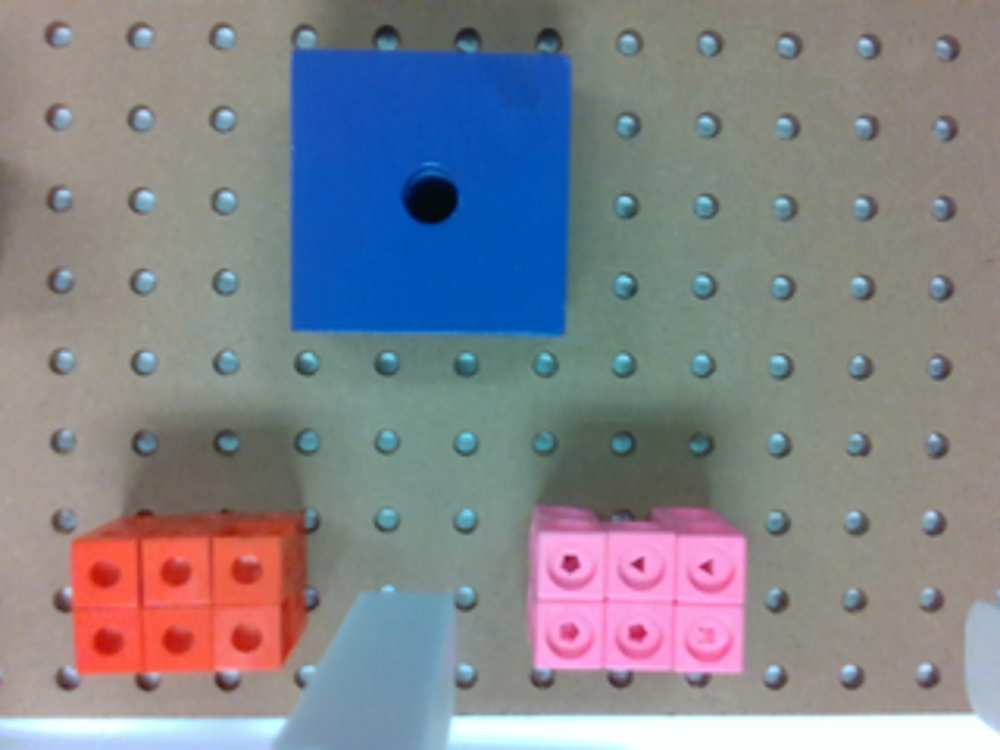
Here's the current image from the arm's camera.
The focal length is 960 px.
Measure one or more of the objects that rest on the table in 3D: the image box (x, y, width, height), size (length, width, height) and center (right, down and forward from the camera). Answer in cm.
1. orange cube block: [141, 516, 75, 90], [2.1, 1.8, 3.8], [-9.1, 5.3, 28.9] cm
2. pink cube block: [653, 509, 94, 94], [2.1, 2.0, 4.0], [5.8, 5.2, 29.2] cm
3. orange cube block: [212, 512, 94, 94], [2.2, 2.2, 3.9], [-7.1, 5.3, 29.0] cm
4. orange cube block: [212, 597, 94, 75], [2.1, 1.8, 3.9], [-7.0, 7.3, 29.1] cm
5. pink cube block: [528, 509, 78, 91], [2.2, 2.1, 4.0], [1.8, 5.2, 29.1] cm
6. blue block: [291, 50, 281, 288], [7.9, 7.8, 3.1], [-2.0, -5.2, 29.0] cm

